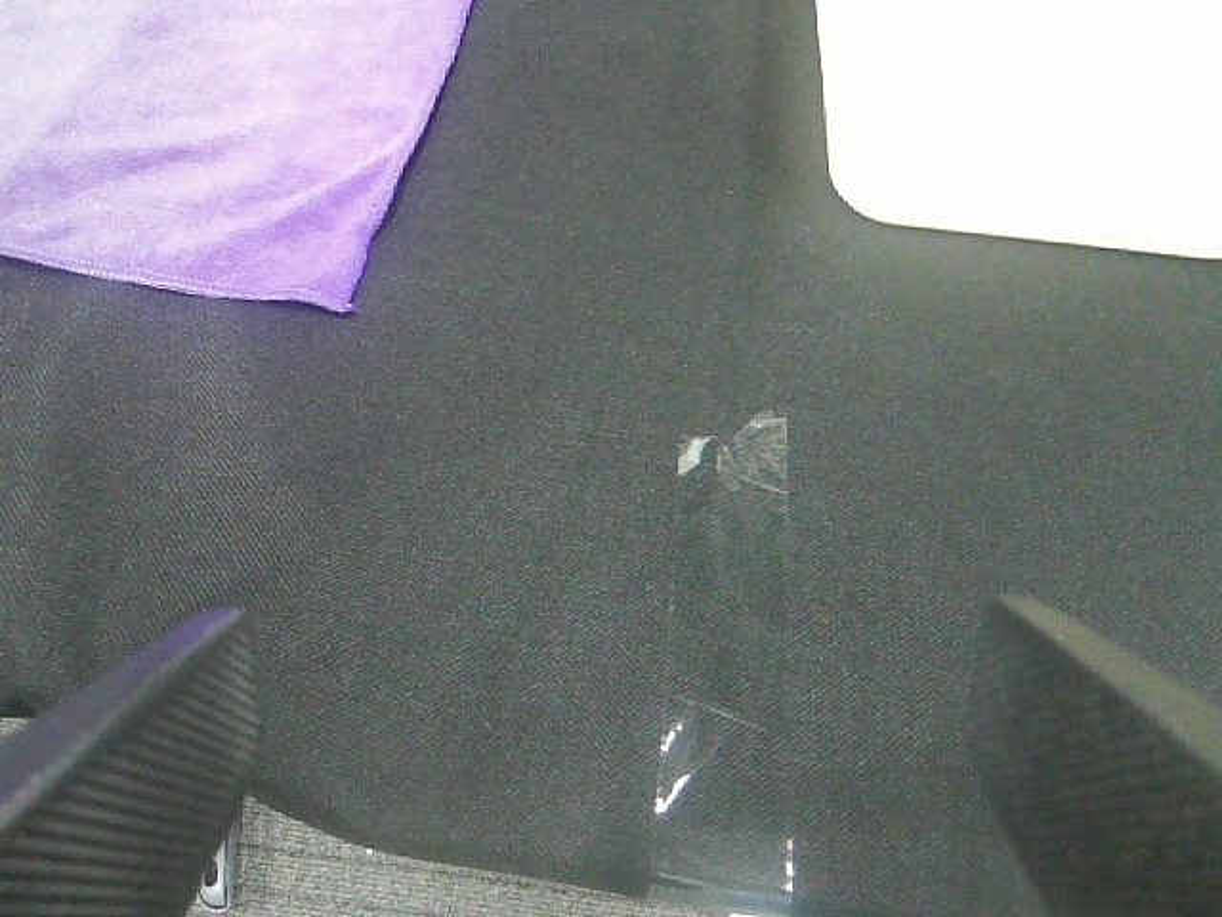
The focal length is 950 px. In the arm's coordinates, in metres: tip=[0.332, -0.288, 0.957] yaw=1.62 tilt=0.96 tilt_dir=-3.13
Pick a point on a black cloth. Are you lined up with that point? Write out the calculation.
Black cloth: pixel (516, 478)
Spot straight below the gripper: (555, 912)
Gap right in the picture ~ -0.020 m
Gap up in the picture ~ 0.148 m
Picture right, in the arm's axes = (cos(yaw), sin(yaw)) = (cos(1.62), sin(1.62)) = (-0.049, 0.999)
Picture up, in the arm's axes = (-sin(yaw), cos(yaw)) = (-0.999, -0.049)
Move = gap right * picture right + gap up * picture up = -0.020 * (-0.049, 0.999) + 0.148 * (-0.999, -0.049) = (-0.147, -0.027) m
Target = tip + move = (0.332, -0.288) + (-0.147, -0.027) = (0.185, -0.315) m
Length of the move = sqrt((-0.147)**2 + (-0.027)**2) = 0.149 m
Lined up (within 0.02 m)? 0.149 >= 0.02, so no
